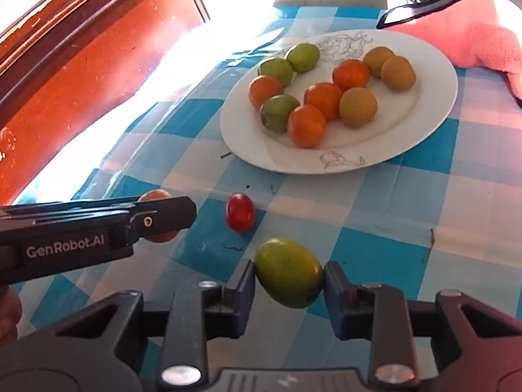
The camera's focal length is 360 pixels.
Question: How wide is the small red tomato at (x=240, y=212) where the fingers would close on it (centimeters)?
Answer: 2.2 centimeters

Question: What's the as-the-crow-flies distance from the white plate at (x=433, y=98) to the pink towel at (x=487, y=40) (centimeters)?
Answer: 8.3 centimeters

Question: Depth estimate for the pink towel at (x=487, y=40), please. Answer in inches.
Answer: 10.2 inches

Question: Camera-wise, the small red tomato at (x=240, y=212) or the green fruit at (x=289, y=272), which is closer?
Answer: the green fruit

